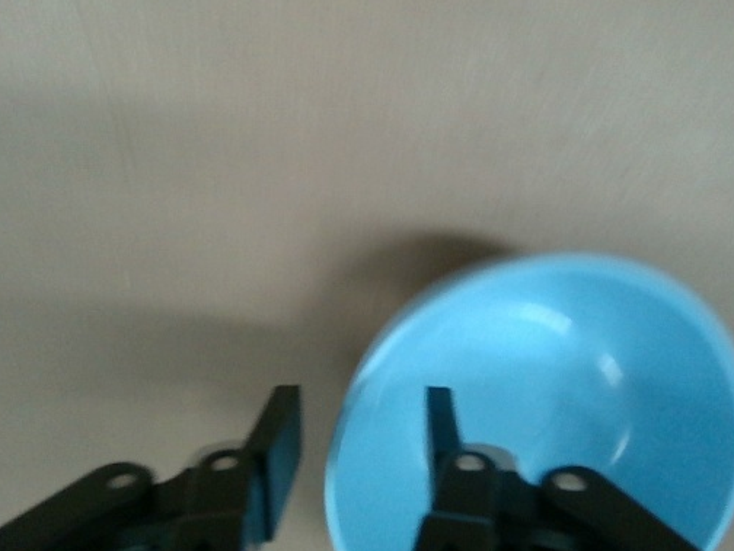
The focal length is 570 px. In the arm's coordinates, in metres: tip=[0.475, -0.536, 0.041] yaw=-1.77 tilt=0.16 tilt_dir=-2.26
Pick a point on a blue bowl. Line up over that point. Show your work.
Blue bowl: at (574, 359)
Going straight down, the gripper lands at: (357, 418)
Error right in the picture ≈ 0.078 m
Error up in the picture ≈ 0.010 m
Picture right, in the arm's axes = (cos(yaw), sin(yaw)) = (cos(-1.77), sin(-1.77)) = (-0.198, -0.980)
Picture up, in the arm's axes = (-sin(yaw), cos(yaw)) = (0.980, -0.198)
Move = error right × picture right + error up × picture up = 0.078 × (-0.198, -0.980) + 0.010 × (0.980, -0.198) = (-0.006, -0.078) m
Goal = tip + move = (0.475, -0.536) + (-0.006, -0.078) = (0.469, -0.614) m
Distance to move = √((-0.006)² + (-0.078)²) = 0.078 m
Lined up before the move (within 0.02 m)? 0.078 ≥ 0.02, so no
